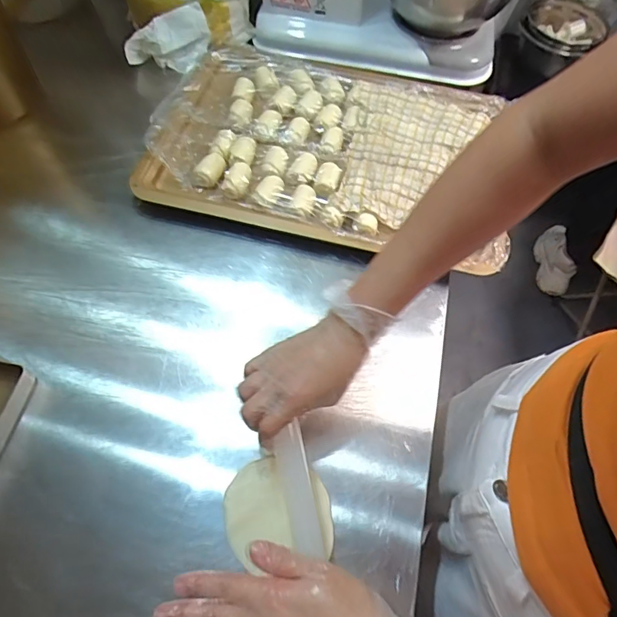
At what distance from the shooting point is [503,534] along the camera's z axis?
1.097ft

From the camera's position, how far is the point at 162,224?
59.5cm

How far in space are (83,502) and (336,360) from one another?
281mm

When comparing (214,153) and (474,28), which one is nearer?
(214,153)

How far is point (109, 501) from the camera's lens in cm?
43.4

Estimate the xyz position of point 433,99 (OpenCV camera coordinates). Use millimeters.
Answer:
(190, -317, 686)

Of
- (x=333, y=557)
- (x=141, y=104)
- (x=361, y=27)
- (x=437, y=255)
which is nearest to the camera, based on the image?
(x=437, y=255)

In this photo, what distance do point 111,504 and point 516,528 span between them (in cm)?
35.5

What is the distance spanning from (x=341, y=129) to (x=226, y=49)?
278 millimetres

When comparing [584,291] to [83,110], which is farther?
[584,291]

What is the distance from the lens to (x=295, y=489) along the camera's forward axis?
1.428 feet

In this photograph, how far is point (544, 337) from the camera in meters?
1.582

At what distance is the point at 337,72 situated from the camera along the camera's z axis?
2.428 ft

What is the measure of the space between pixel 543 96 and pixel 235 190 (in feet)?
1.233

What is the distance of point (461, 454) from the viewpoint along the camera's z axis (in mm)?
474

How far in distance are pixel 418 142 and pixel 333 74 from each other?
0.667 feet

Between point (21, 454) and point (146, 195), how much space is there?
328 mm

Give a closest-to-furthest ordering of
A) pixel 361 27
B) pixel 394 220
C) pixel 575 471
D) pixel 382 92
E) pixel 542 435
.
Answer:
1. pixel 575 471
2. pixel 542 435
3. pixel 394 220
4. pixel 382 92
5. pixel 361 27

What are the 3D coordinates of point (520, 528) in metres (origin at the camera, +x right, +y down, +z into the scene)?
(0.149, 0.155, 0.319)

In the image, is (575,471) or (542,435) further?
(542,435)

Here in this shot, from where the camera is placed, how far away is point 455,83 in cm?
73.3

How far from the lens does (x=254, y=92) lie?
67.6 cm

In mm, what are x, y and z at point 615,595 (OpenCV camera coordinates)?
(179, 168, 264)
